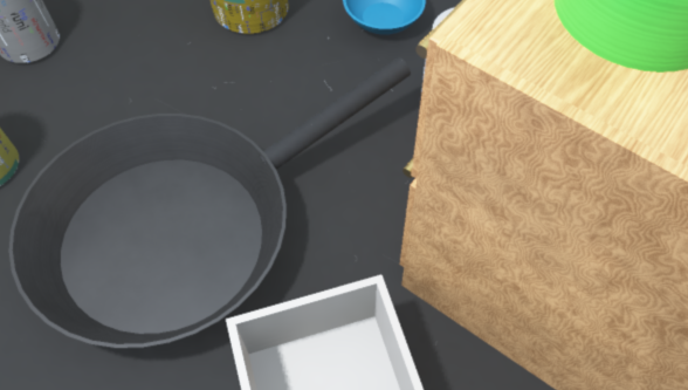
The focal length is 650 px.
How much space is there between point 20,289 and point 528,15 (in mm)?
457

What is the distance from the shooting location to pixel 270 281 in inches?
23.69

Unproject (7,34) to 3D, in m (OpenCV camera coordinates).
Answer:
(-0.352, -0.168, 0.708)

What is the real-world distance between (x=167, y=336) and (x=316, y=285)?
138 mm

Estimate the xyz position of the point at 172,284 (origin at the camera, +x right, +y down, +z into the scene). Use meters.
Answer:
(-0.156, 0.082, 0.598)

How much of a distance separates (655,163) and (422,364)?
1.035ft

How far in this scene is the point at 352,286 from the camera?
516mm

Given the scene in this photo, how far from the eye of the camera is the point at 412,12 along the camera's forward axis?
2.537 feet

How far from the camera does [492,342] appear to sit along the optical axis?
0.56 metres

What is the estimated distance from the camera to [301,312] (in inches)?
20.48

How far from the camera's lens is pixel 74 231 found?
2.066 feet

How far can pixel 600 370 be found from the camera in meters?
0.47

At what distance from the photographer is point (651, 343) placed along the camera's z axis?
0.40m

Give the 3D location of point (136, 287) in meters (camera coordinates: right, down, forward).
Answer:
(-0.188, 0.084, 0.597)

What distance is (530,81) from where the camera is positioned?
32.7 centimetres
